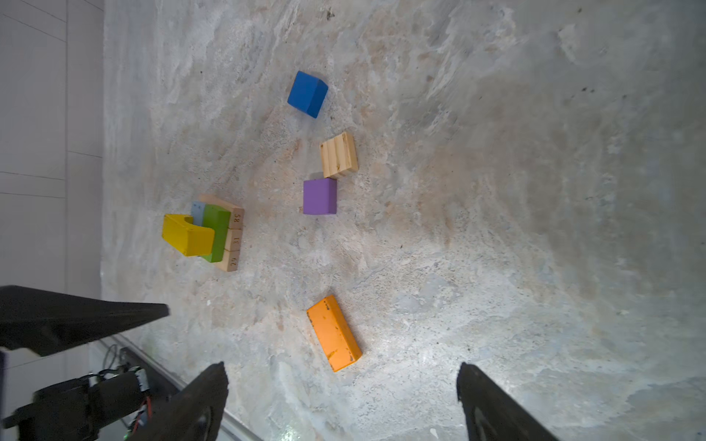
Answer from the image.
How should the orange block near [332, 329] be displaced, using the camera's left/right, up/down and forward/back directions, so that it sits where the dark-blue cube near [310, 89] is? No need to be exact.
left: 2 cm; up: 21 cm; forward: 1 cm

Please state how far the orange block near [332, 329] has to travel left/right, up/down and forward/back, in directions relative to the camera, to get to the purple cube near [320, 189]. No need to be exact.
left: 1 cm; up: 12 cm; forward: 0 cm

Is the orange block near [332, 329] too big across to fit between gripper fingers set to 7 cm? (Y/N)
N

